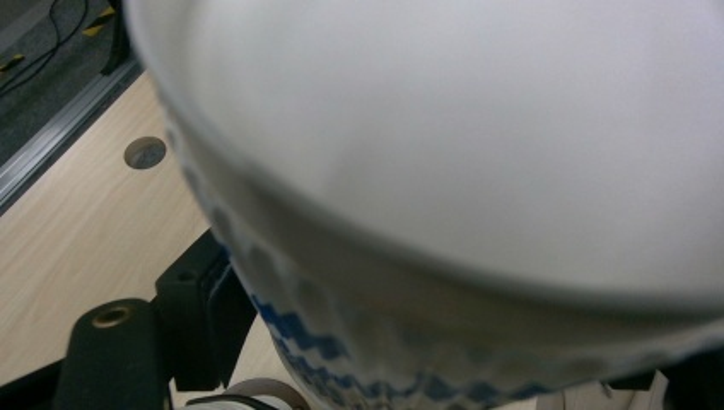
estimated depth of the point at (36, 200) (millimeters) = 418
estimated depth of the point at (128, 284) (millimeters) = 385
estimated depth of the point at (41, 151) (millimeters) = 1170
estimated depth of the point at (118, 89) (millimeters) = 1315
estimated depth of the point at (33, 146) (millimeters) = 1176
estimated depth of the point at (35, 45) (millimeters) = 1376
